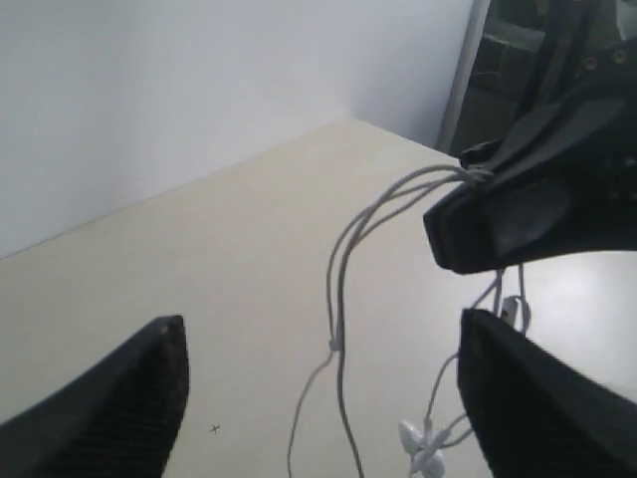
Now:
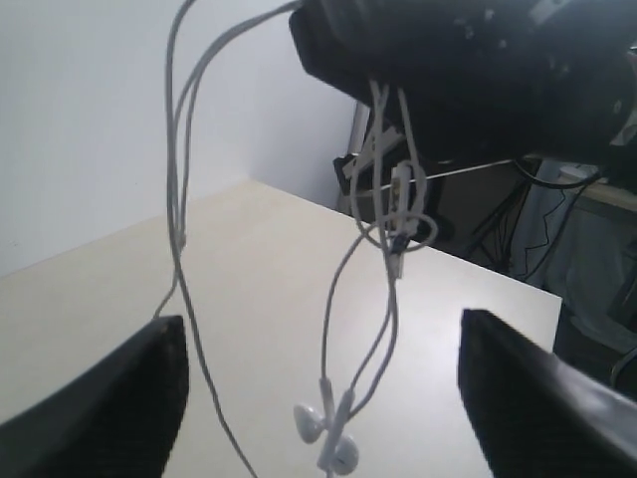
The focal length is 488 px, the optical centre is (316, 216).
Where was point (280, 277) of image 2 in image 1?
[378, 217]
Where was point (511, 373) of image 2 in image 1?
on the gripper
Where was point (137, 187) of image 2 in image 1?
[242, 124]
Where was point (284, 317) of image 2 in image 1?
[381, 256]
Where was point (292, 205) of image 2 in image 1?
[390, 144]
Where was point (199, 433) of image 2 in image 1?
[303, 358]
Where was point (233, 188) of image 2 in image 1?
[331, 125]
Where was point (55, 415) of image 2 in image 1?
on the gripper
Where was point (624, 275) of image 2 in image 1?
out of view
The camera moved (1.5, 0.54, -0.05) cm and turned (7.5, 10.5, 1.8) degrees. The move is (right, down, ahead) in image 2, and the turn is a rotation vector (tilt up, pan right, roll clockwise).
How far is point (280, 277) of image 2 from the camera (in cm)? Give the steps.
Match in image 1: (378, 217)
Lens distortion: small
With the camera's turn undone = (378, 217) rotated by (-7.5, -10.5, -1.8) degrees = (289, 281)
Disparity in x = 289 - 280 = 9 px, too small to triangulate
Depth ≈ 79.8 cm
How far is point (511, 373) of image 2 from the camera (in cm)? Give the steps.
Match in image 1: it moves with the camera, so can't triangulate
Depth ≈ 9.2 cm
